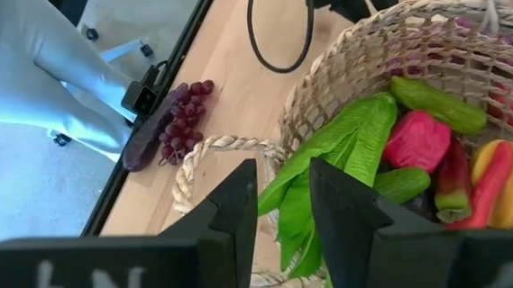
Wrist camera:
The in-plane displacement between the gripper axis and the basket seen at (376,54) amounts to 13 cm to the right and 2 cm up.
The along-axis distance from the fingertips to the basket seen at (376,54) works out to 24 cm.
